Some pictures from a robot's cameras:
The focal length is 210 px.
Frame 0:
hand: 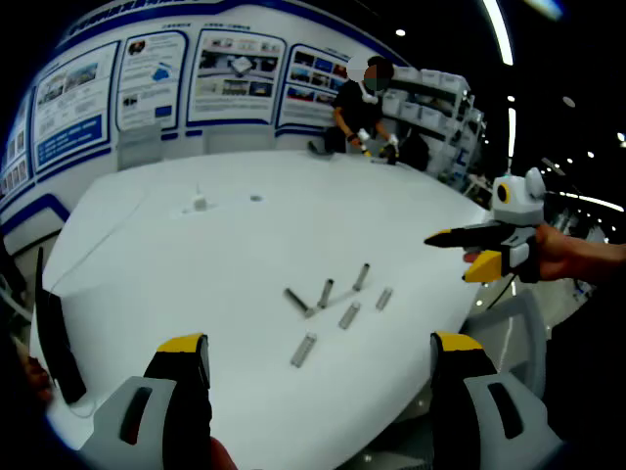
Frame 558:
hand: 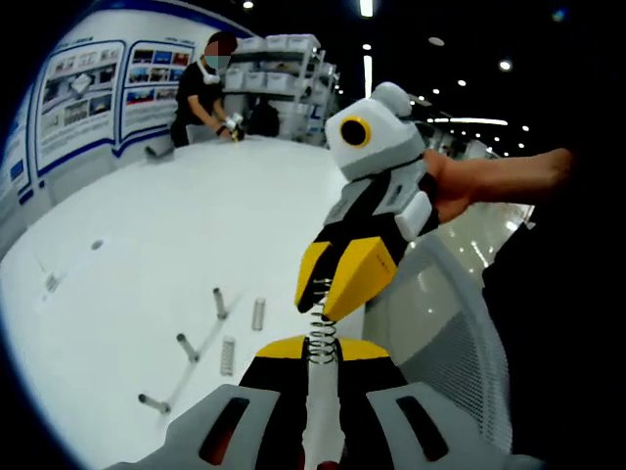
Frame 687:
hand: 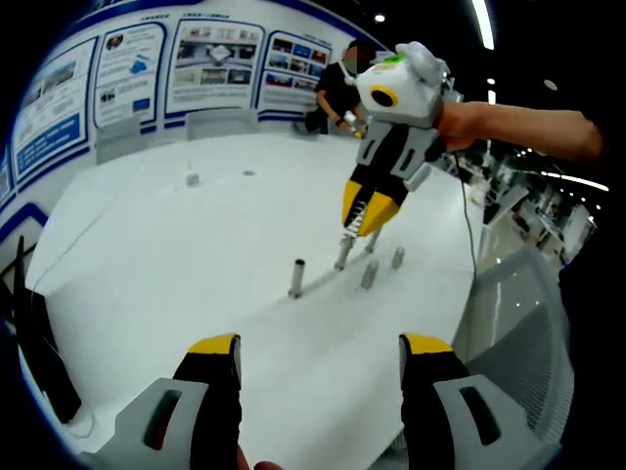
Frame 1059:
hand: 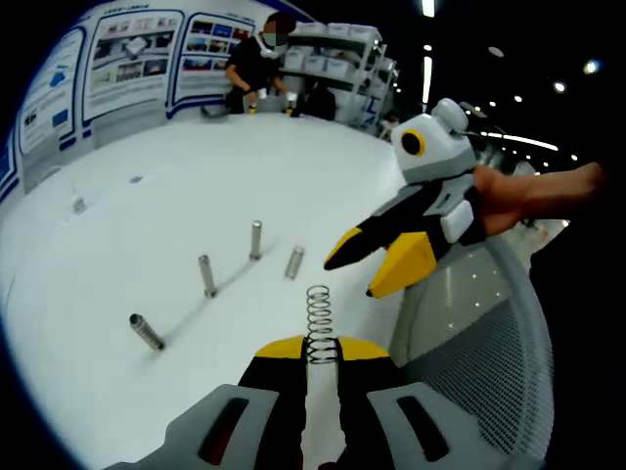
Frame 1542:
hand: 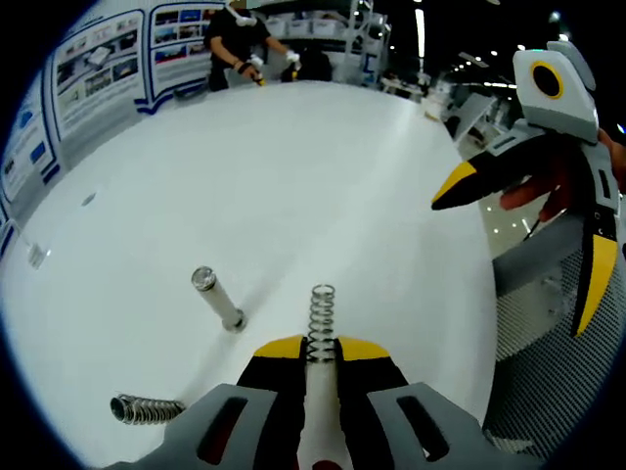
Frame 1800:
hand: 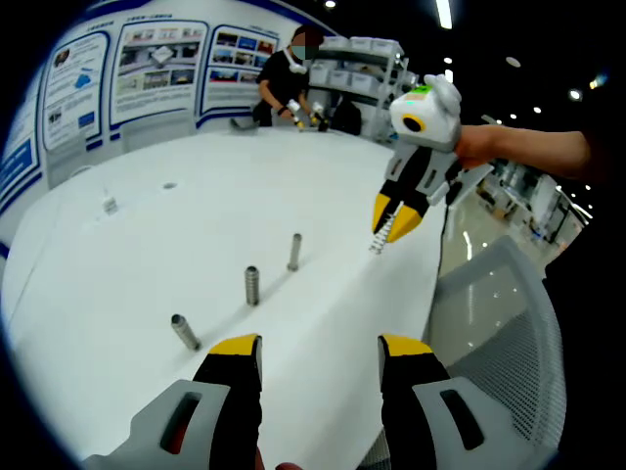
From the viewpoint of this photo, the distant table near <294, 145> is 89.1 centimetres away.
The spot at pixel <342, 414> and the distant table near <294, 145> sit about 96.9 centimetres from each other.
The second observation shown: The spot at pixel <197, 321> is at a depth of 24.7 centimetres.
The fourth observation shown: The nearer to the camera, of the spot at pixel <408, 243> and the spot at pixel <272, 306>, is the spot at pixel <408, 243>.
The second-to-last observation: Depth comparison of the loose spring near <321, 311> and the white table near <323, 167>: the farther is the white table.
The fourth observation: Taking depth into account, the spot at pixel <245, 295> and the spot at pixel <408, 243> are 18.5 centimetres apart.
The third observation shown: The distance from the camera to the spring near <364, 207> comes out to 21.1 centimetres.
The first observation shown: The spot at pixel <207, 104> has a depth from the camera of 149.2 centimetres.
